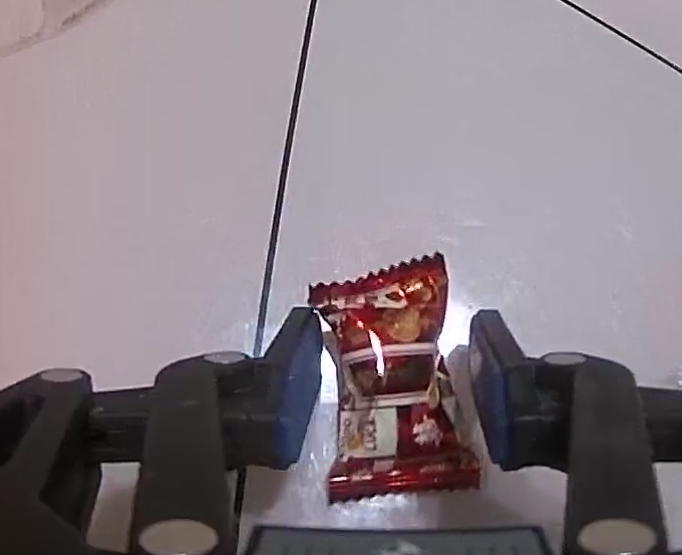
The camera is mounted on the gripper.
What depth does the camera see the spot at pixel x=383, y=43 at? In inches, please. 8.3 inches
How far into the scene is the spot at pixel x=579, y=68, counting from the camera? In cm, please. 21.2 centimeters
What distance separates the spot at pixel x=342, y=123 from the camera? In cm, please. 20.2 centimeters
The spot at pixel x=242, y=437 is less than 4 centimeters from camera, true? No
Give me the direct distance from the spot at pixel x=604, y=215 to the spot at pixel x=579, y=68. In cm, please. 4.9 centimeters
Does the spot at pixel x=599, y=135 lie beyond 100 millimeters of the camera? Yes
